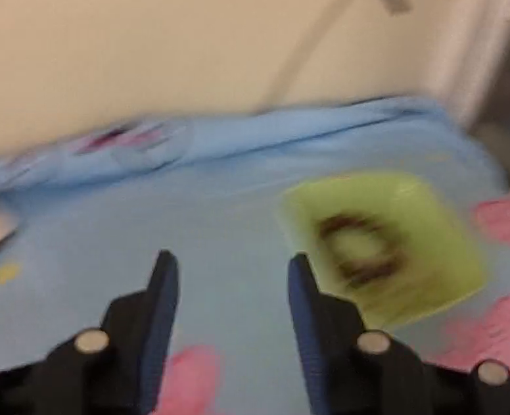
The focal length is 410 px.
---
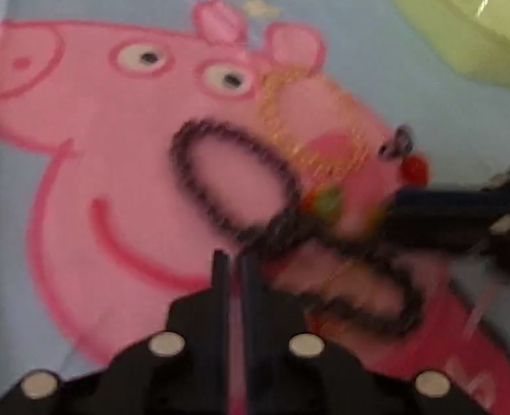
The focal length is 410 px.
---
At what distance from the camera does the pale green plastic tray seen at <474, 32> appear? 238 millimetres
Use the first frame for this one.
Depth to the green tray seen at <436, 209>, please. 407 millimetres
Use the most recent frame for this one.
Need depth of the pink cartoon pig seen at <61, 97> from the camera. 160 millimetres
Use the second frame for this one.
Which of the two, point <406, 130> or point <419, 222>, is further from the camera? Point <406, 130>
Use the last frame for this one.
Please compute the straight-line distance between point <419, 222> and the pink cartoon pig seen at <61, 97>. 157 millimetres
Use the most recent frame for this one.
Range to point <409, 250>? 148 millimetres
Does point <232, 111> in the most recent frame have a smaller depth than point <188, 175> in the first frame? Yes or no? Yes
